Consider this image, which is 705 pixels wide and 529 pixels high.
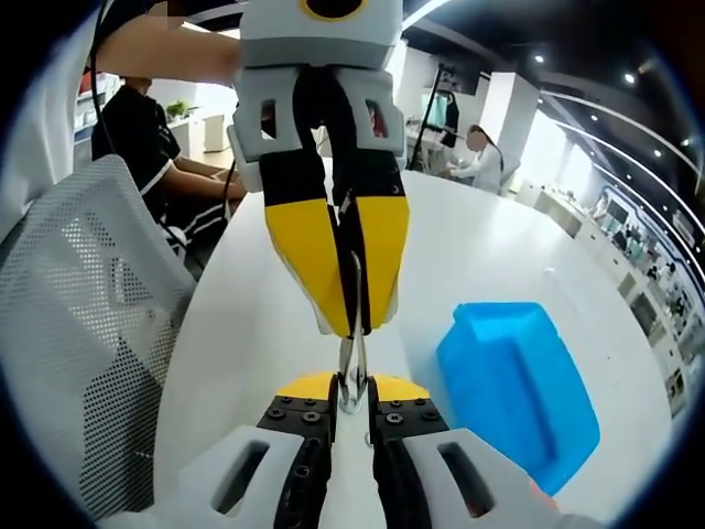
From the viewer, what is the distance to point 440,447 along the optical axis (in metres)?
0.049

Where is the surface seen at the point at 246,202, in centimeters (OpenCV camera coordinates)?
(-17.5, -10.9, 33.7)

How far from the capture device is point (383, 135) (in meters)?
0.088

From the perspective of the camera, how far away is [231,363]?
0.147m

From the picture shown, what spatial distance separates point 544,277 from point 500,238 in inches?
4.98

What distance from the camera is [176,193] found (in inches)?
20.13

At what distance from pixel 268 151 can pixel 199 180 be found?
71.0 centimetres

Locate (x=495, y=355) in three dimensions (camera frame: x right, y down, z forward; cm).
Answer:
(13.8, 8.4, 18.9)

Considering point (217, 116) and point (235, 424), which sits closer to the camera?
point (235, 424)

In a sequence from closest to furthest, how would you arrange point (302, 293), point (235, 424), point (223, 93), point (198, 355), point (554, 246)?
1. point (235, 424)
2. point (198, 355)
3. point (302, 293)
4. point (554, 246)
5. point (223, 93)

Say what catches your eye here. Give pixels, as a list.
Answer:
- tweezers [353,353]

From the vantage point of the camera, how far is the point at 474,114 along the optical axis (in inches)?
120.84

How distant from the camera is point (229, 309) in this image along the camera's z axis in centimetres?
18.3

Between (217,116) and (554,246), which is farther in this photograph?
(217,116)

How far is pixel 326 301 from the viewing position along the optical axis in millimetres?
72

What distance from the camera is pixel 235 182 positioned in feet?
2.271

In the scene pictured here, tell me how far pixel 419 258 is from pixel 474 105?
4438mm

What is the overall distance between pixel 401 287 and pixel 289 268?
0.189m
